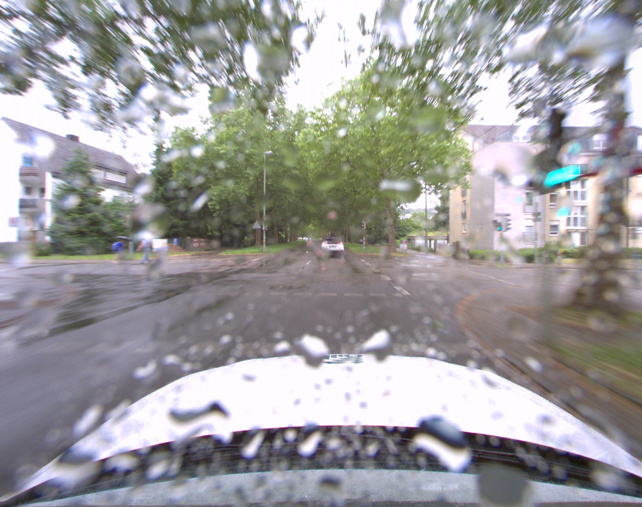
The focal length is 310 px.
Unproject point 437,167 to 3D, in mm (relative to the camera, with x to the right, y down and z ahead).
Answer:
(8053, -5905, 20816)

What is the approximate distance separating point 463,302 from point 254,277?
25.1ft

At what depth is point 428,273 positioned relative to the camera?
13.4 m

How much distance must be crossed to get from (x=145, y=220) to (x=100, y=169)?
7.01 metres

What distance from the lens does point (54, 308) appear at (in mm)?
7221

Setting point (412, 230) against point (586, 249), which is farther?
point (412, 230)

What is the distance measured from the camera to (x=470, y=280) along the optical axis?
471 inches

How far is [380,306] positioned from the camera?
7.01 m

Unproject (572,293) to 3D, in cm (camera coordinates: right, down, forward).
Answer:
(486, 76, 583)

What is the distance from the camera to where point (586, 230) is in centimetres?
2896

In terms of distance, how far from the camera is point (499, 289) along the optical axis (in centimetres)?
1011

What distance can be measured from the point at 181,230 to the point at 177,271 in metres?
24.9

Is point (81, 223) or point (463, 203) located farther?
point (463, 203)

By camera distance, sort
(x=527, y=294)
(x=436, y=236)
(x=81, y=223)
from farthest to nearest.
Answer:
(x=436, y=236)
(x=81, y=223)
(x=527, y=294)

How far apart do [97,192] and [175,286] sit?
2509 cm

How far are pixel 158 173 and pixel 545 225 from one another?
39.5m

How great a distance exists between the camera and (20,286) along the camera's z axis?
994cm

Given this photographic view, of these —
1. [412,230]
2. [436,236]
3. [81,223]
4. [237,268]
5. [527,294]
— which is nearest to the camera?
[527,294]

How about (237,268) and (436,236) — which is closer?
(237,268)

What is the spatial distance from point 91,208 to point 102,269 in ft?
52.6

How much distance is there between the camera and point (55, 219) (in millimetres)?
27197

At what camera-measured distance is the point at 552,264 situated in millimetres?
4276

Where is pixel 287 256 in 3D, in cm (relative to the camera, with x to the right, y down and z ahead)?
(-263, 19, 2519)
